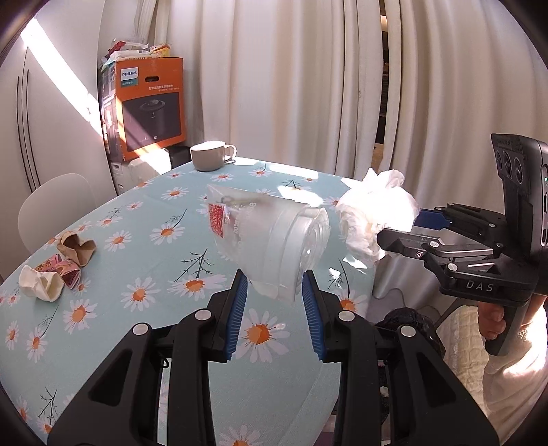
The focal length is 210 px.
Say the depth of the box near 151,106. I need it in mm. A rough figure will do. 836 millimeters.
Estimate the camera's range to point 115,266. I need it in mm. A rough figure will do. 248 millimeters.
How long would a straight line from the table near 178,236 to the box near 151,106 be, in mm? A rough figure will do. 945 millimeters.
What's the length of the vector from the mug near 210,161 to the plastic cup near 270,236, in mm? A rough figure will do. 509 millimeters.
